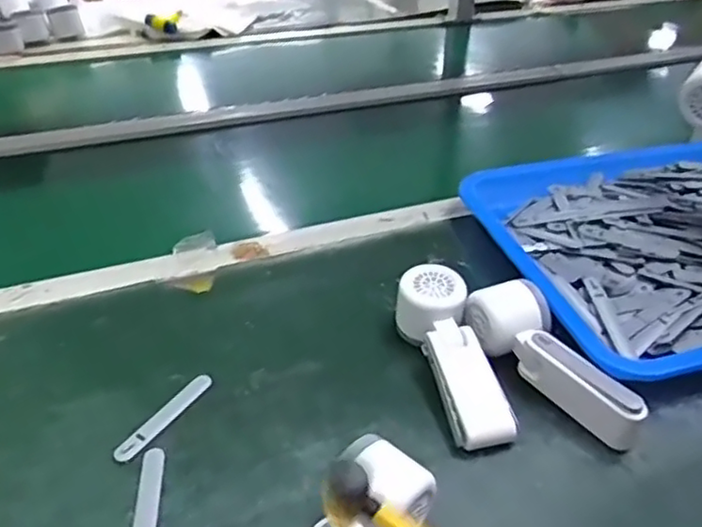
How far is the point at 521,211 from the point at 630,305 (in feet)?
0.58

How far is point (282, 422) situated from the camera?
1.662 feet

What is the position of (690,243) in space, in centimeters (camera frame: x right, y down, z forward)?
(33.7, -2.0, 63.8)

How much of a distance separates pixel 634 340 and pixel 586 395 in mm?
116

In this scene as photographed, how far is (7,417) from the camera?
497 mm

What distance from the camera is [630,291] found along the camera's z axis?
594 mm

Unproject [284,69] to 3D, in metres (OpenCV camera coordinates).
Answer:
(-0.207, -0.605, 2.002)

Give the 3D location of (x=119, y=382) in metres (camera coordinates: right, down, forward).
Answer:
(-0.190, 0.098, 0.527)

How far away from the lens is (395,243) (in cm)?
69.0

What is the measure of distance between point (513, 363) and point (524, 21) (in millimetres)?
1183

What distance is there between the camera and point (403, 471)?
41.6cm

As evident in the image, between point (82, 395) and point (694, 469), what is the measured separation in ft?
1.54

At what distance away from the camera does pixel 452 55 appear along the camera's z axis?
139.2 centimetres

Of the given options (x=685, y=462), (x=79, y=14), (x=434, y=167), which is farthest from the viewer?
(x=434, y=167)

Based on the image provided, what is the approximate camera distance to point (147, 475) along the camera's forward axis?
1.512 feet

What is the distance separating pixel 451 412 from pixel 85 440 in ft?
0.91

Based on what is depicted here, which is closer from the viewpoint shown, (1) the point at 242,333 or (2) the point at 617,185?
(1) the point at 242,333

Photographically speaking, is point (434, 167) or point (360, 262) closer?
point (360, 262)

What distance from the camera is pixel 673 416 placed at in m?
0.51

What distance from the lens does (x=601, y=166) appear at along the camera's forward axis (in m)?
0.79

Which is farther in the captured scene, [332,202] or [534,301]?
[332,202]

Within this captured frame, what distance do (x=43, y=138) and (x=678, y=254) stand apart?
2.722 feet

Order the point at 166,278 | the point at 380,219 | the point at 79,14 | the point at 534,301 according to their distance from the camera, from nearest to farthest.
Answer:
the point at 534,301, the point at 166,278, the point at 380,219, the point at 79,14
